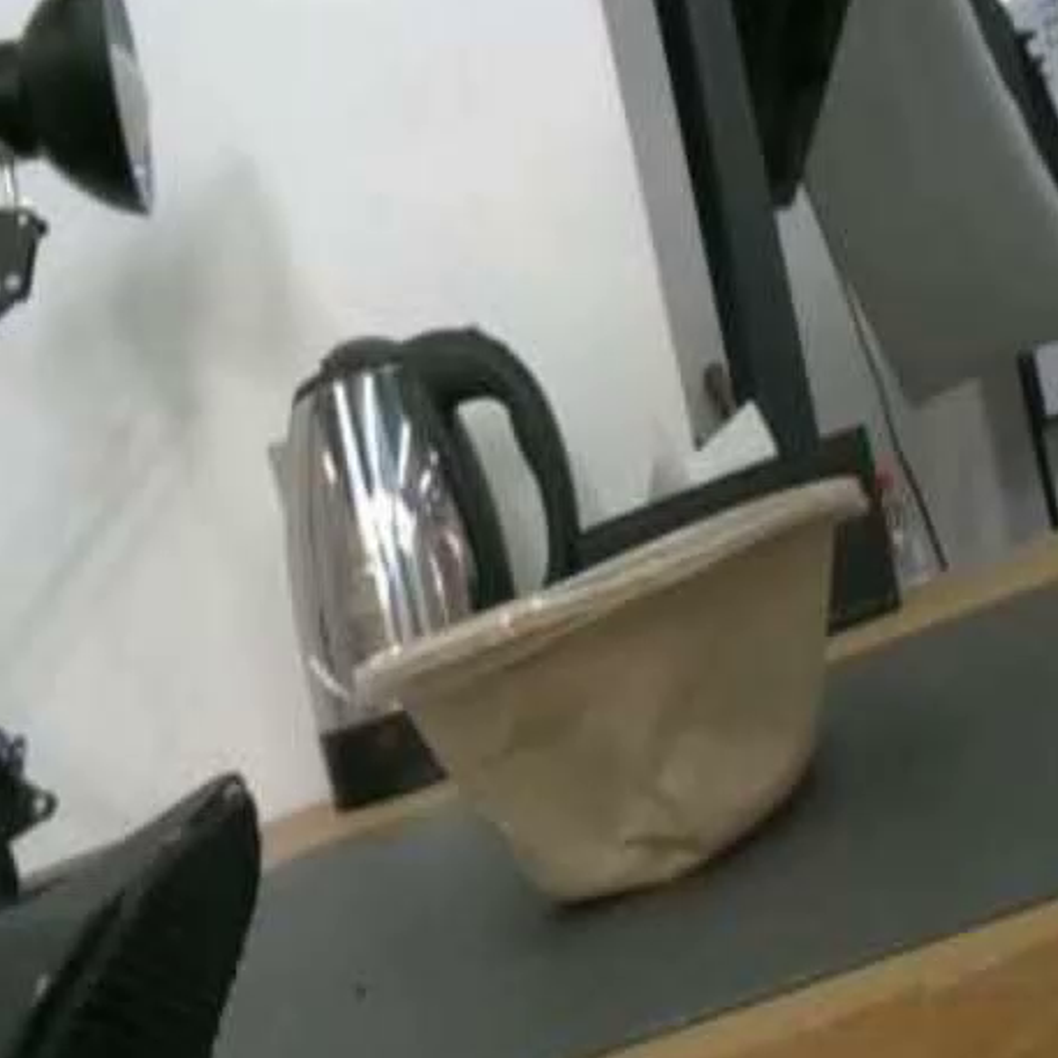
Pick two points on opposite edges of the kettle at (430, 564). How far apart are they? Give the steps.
True size ≈ 19.7 cm
Endpoints: (293, 580), (576, 549)
Apparent size = √((576 - 293)² + (580 - 549)²) = 285 px
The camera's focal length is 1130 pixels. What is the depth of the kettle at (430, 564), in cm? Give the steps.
Distance from the camera = focal length × true size / apparent size = 1130 × 19.7 / 285 = 78.1 cm
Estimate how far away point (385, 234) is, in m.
0.888
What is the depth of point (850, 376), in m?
2.779
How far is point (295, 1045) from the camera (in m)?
0.331
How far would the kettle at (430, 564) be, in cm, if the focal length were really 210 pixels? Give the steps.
Distance from the camera = focal length × true size / apparent size = 210 × 19.7 / 285 = 14.5 cm
